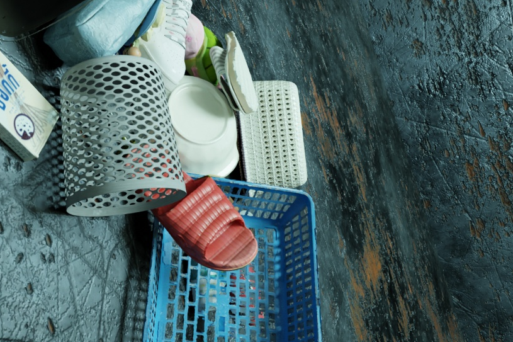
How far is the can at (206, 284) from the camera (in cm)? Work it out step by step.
Opposite edges: (197, 262), (197, 313)
Real span across the line of sight ≈ 8.4 cm
Apparent span = 313 - 262 = 51 px
Focal length ≈ 580 px
Depth = focal length × real span / apparent span = 580 × 8.4 / 51 = 95.5 cm
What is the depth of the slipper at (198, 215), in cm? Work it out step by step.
Opposite edges: (183, 173), (254, 258)
Real span across the line of sight ≈ 16.4 cm
Apparent span = √((254 - 183)² + (258 - 173)²) = 111 px
Depth = focal length × real span / apparent span = 580 × 16.4 / 111 = 85.7 cm
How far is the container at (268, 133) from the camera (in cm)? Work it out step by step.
Opposite edges: (267, 81), (278, 186)
Real span across the line of sight ≈ 21.4 cm
Apparent span = √((278 - 267)² + (186 - 81)²) = 106 px
Depth = focal length × real span / apparent span = 580 × 21.4 / 106 = 117.1 cm
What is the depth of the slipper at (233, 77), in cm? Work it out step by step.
Opposite edges: (225, 35), (252, 112)
Real span across the line of sight ≈ 14.7 cm
Apparent span = √((252 - 225)² + (112 - 35)²) = 82 px
Depth = focal length × real span / apparent span = 580 × 14.7 / 82 = 104.0 cm
